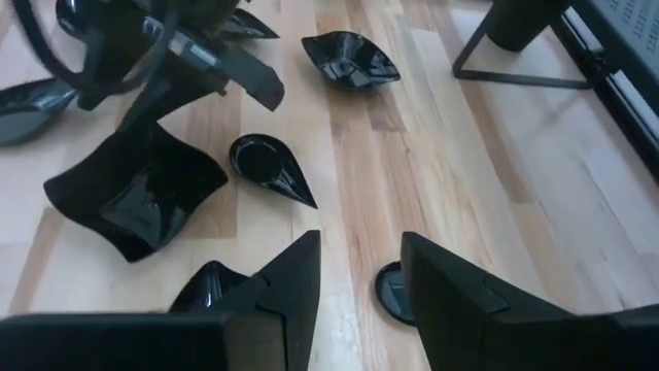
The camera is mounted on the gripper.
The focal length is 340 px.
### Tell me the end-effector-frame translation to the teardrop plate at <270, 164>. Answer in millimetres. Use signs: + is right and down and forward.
[-61, 25, 174]

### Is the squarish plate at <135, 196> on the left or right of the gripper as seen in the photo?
left

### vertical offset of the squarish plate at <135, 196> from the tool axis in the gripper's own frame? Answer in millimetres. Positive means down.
30

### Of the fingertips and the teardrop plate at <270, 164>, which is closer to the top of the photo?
the teardrop plate at <270, 164>

